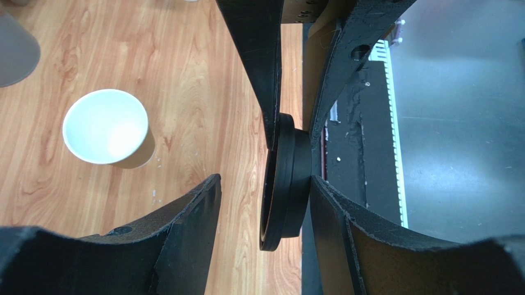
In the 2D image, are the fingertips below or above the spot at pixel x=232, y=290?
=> The fingertips appear above the spot at pixel x=232, y=290 in the 2D image.
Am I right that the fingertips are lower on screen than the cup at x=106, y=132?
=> Yes.
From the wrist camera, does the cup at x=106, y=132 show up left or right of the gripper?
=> For the cup at x=106, y=132, it's left.
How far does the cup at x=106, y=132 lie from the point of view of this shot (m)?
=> About 0.356 m from the camera.
